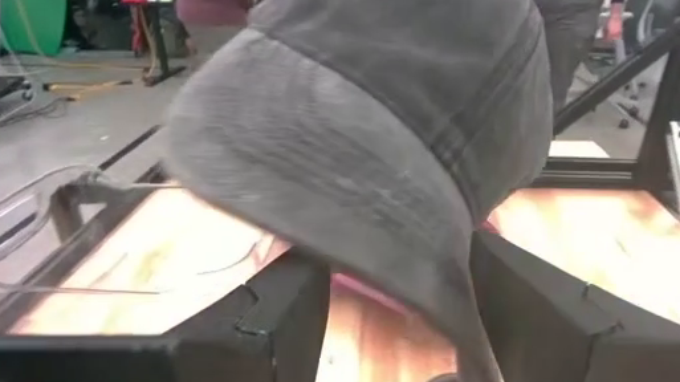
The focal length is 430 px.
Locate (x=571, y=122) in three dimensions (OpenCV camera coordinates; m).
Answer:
(0.317, -0.093, 0.564)

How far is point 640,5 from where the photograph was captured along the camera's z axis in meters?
2.92

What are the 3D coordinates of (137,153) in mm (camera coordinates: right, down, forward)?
(-1285, -243, 2788)

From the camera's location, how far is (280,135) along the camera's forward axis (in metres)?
0.09

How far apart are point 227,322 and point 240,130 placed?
1.62 inches

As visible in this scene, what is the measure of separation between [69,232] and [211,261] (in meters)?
0.18

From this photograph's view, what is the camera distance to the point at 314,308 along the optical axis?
0.09 meters

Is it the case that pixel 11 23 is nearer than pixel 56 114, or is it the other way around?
pixel 56 114

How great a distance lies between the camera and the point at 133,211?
0.60m

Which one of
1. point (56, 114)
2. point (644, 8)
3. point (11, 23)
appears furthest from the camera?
point (11, 23)

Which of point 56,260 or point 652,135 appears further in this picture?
point 652,135

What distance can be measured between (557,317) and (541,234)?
19.66 inches

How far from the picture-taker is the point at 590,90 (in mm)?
546

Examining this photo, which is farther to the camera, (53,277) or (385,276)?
(53,277)

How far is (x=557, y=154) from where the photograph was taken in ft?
2.23

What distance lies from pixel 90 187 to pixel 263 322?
0.59m

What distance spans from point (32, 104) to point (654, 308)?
4306 mm

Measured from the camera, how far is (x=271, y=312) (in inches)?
2.59

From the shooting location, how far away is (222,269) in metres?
0.48

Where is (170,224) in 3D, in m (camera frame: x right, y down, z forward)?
(-0.217, 0.043, 0.565)

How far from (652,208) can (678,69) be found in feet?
0.60

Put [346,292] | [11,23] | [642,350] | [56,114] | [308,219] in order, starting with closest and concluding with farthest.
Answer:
[642,350], [308,219], [346,292], [56,114], [11,23]

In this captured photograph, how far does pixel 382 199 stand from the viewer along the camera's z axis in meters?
0.09
